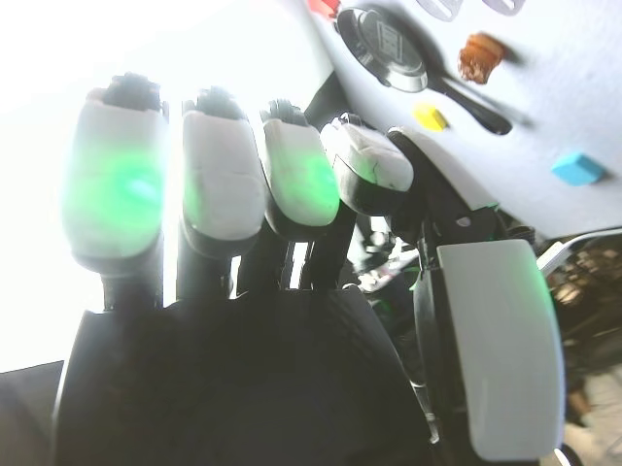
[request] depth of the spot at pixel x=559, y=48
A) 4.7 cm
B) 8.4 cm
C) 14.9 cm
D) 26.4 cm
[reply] D) 26.4 cm
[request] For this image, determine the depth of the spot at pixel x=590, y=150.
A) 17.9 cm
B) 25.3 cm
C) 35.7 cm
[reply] C) 35.7 cm
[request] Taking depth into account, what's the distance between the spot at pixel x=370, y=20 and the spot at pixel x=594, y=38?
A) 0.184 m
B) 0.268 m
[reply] B) 0.268 m
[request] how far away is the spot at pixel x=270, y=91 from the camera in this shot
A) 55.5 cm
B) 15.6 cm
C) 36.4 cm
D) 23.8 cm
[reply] A) 55.5 cm
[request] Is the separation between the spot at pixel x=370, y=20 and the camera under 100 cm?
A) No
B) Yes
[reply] B) Yes
